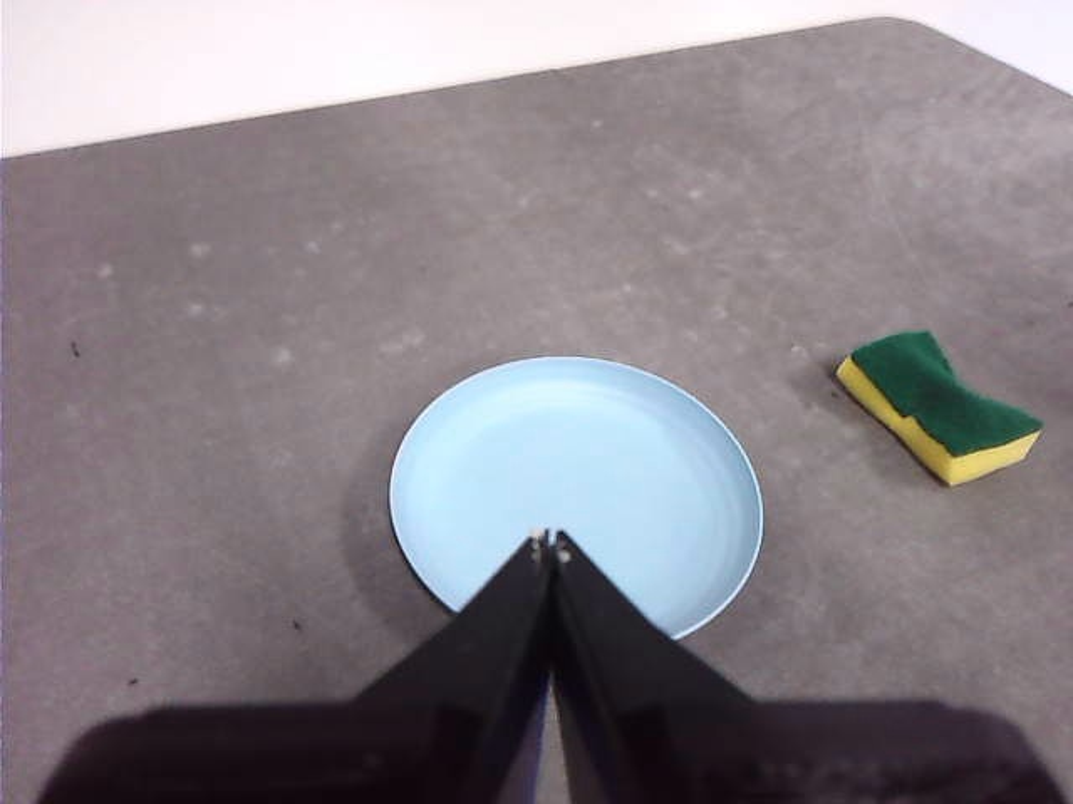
### Set the gripper width for the sponge: how wide is it? Use cm. Digits only.
5.5

### At what distance from the camera does the plate appear? Use cm. Digits only.
44.3

